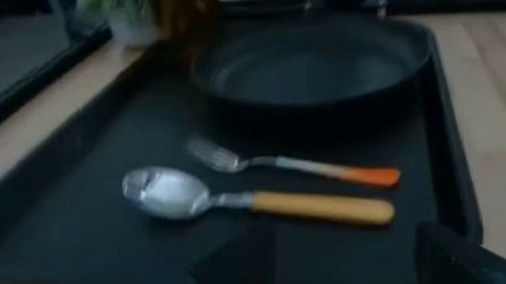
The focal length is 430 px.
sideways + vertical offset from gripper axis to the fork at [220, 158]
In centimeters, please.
9.1 cm left / 5.9 cm down.
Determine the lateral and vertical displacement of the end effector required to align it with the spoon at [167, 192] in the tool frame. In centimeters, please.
11.3 cm left / 6.1 cm down.
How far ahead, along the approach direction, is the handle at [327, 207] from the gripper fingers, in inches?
6.6 in.
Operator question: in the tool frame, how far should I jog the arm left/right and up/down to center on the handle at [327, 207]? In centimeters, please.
0.2 cm left / 6.7 cm down.
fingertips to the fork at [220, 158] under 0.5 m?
Yep.
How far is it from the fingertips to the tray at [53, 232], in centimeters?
27.8 cm.
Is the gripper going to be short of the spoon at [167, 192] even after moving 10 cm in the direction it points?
Yep.
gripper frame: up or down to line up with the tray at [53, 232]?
Down.
